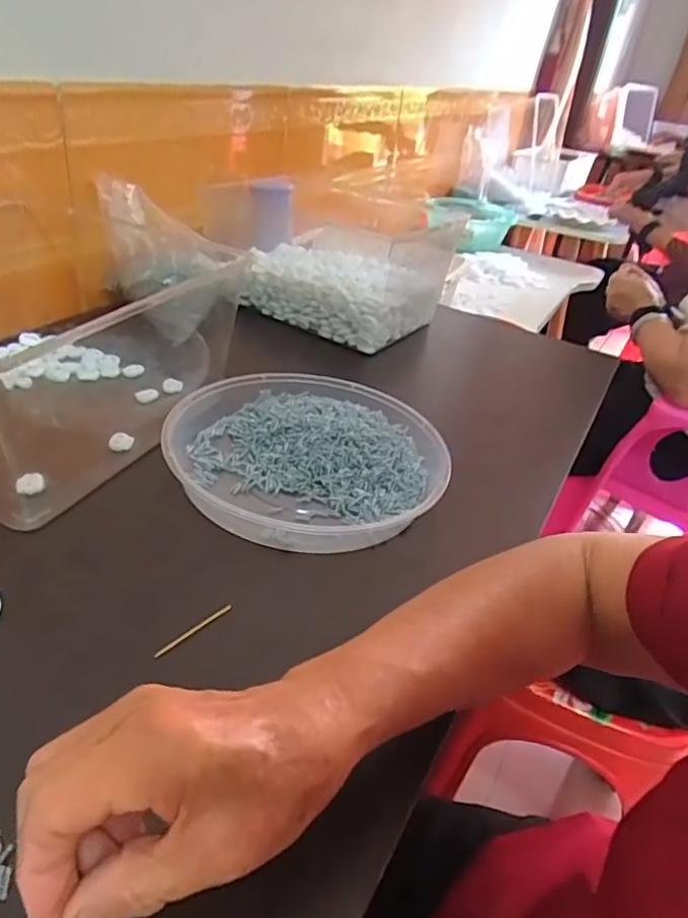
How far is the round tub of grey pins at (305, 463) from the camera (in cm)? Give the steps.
Endpoints: (160, 445), (450, 482)
Physical size: about 24.8 cm
Size in pixels = sqrt((450 - 160)^2 + (482 - 445)^2) = 292 px
Focal length: about 610 px
Depth = focal length * physical size / size in pixels = 610 * 24.8 / 292 = 51.8 cm
